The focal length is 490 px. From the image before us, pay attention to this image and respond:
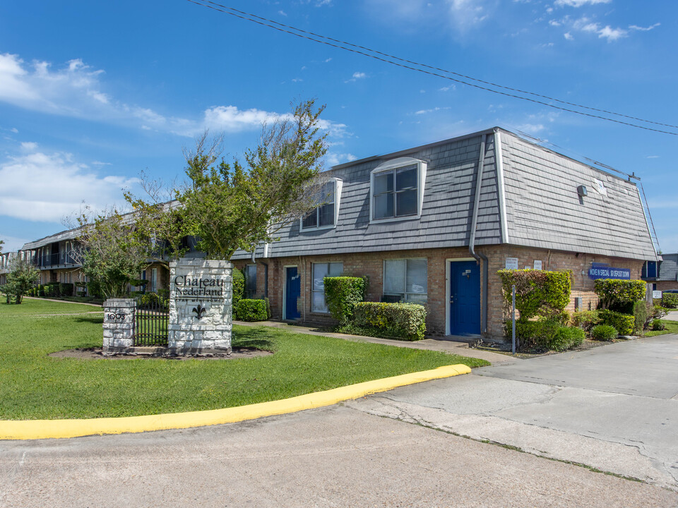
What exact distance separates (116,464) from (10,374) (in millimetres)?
4913

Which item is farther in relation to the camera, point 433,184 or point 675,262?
point 675,262

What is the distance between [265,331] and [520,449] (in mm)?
10747

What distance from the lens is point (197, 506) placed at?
3.69 metres

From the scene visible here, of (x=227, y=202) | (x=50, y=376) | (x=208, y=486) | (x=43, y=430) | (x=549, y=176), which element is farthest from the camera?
(x=549, y=176)

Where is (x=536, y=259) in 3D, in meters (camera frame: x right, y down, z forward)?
(5.24, 0.14, 13.04)

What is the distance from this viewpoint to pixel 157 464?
4569 mm

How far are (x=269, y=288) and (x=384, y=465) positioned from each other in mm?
15401

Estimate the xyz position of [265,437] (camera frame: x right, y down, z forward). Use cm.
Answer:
(-80, 200, 541)

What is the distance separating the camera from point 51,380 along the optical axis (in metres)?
7.70

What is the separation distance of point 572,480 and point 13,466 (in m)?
4.95

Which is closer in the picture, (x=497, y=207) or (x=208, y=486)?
(x=208, y=486)

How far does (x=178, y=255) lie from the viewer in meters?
12.0

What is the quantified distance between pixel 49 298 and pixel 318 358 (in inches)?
1679

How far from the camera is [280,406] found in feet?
21.2

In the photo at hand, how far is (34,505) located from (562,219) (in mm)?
13737

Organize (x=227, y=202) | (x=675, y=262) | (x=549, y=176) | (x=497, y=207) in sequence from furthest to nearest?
(x=675, y=262), (x=549, y=176), (x=497, y=207), (x=227, y=202)

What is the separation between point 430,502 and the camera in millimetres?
3745

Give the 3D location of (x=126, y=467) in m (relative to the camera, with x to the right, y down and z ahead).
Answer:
(-1.92, 1.93, 4.51)

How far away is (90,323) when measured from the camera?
17956 mm

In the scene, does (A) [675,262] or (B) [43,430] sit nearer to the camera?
(B) [43,430]

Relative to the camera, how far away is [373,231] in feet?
50.3

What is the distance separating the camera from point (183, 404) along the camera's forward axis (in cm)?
639
